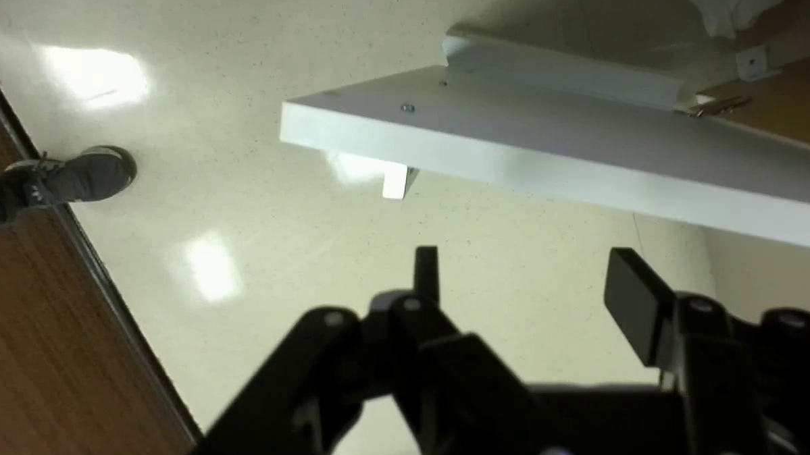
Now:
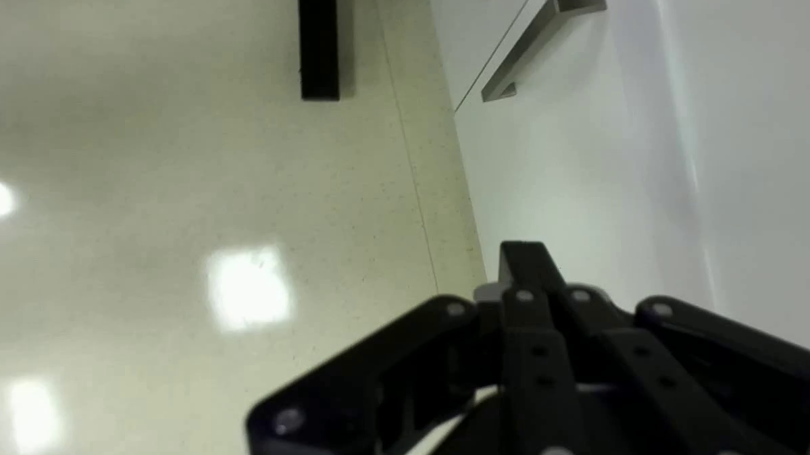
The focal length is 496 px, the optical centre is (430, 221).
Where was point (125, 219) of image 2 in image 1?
[281, 38]
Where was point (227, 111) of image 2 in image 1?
out of view
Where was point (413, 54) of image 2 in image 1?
out of view
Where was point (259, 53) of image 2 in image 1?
out of view
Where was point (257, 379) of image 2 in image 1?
[424, 184]
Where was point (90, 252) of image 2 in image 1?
[256, 76]
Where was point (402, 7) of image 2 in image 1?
out of view
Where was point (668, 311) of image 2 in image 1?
on the gripper
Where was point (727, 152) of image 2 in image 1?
out of view
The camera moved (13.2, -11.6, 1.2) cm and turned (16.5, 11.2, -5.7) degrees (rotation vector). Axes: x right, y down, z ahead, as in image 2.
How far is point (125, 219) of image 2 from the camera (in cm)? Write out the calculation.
In image 1: (281, 38)
Lens distortion: small
With the camera's turn undone = (281, 38) rotated by (-16.5, -11.2, 5.7) degrees = (194, 162)
Parallax in x = 194 - 125 = 69 px
Pixels from centre = 194 - 430 = -236 px
Depth = (focal length * move right - pixels from centre * move ahead) / parallax = (496 * 13.2 - (-236) * 1.2) / 69 = (6547.2 - (-283.2)) / 69 = 6830.4 / 69 = 99.0 cm
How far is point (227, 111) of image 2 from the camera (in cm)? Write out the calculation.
In image 1: out of view, so can't triangulate
Estimated depth ~ 101.1 cm
